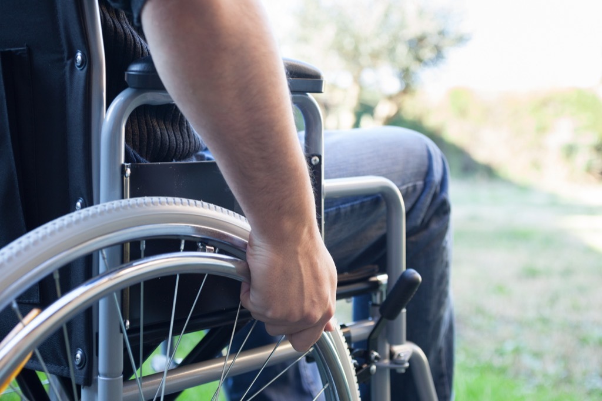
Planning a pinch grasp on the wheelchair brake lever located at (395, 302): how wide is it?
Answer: about 0.1 ft
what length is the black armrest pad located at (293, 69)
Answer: about 0.8 ft
